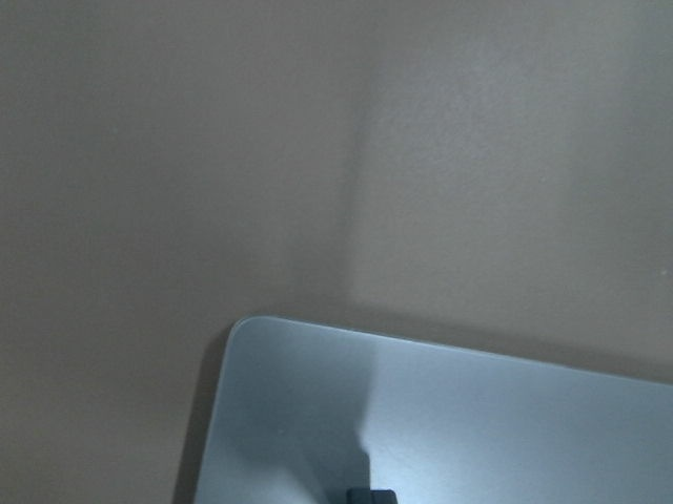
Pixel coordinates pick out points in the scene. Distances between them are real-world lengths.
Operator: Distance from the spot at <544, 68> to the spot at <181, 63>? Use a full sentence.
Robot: The distance from the spot at <181, 63> to the spot at <544, 68> is 14.1 cm.
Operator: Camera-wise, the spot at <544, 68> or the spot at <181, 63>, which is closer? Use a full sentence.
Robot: Looking at the spot at <544, 68> and the spot at <181, 63>, what sits nearer the lens is the spot at <181, 63>.
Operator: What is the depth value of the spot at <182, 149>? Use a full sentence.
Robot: The camera sees the spot at <182, 149> at a depth of 16.7 cm.
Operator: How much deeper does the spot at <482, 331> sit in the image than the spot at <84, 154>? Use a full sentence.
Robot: Subtracting the depth of the spot at <84, 154> from that of the spot at <482, 331> gives 3.0 cm.
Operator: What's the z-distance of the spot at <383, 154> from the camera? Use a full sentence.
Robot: The depth of the spot at <383, 154> is 18.2 cm.
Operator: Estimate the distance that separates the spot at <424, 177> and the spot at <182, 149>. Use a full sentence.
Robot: The Euclidean distance from the spot at <424, 177> to the spot at <182, 149> measures 8.8 cm.
